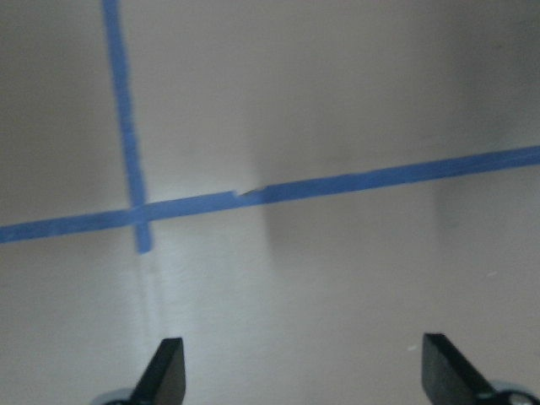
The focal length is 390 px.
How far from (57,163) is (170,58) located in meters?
0.087

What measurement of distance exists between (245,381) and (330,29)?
0.205 m

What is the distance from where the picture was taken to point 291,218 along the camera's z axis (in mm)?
221

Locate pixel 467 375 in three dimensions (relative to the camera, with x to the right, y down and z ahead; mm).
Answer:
(57, 50, 114)

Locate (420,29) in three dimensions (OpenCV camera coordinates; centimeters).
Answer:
(7.9, -9.1, 20.7)

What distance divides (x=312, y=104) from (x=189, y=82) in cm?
6.8

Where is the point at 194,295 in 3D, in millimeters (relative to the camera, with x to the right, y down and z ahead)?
(-45, 54, 228)

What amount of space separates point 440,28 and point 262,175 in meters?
0.122

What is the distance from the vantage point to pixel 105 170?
0.221 metres

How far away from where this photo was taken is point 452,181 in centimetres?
21.5

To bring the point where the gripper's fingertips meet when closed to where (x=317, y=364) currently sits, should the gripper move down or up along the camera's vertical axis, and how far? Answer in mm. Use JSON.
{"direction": "down", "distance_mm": 37}

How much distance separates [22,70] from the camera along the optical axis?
0.216 metres

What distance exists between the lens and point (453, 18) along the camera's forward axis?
0.674 ft

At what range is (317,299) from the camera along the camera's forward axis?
22.6cm

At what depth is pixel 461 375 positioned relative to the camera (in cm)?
11.5

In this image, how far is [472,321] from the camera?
0.735ft

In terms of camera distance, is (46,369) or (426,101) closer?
(426,101)

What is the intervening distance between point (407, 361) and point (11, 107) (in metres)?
0.269

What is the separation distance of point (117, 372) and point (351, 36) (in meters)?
0.234

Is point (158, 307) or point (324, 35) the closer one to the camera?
point (324, 35)

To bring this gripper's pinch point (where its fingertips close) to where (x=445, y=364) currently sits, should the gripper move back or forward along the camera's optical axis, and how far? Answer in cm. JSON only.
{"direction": "back", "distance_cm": 3.5}

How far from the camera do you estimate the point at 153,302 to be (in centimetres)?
22.9

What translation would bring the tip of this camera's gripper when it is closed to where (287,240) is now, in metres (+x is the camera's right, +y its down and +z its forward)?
(-0.003, -0.036, 0.062)

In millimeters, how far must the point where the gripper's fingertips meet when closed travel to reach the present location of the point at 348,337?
78
